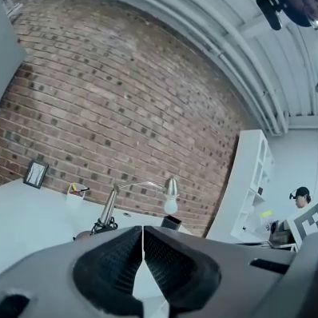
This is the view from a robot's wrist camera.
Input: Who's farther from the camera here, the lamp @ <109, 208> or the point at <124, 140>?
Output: point at <124, 140>
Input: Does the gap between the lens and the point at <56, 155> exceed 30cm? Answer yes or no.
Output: Yes
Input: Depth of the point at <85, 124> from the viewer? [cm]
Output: 64.0
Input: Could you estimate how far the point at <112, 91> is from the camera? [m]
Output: 0.709
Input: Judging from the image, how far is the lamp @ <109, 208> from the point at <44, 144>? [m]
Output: 0.606
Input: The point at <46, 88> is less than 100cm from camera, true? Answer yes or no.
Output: Yes
